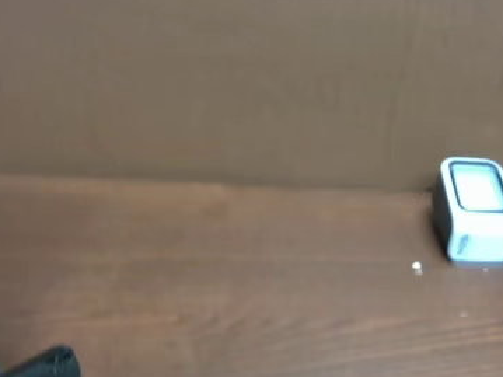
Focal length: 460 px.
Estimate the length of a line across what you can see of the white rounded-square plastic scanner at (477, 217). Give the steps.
True span: about 14.3 cm
Edge pixels: (477, 159), (477, 264)
Span in pixels = 264 - 159 = 105 px
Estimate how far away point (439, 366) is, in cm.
45.9
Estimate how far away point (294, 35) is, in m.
0.582
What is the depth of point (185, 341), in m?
0.454
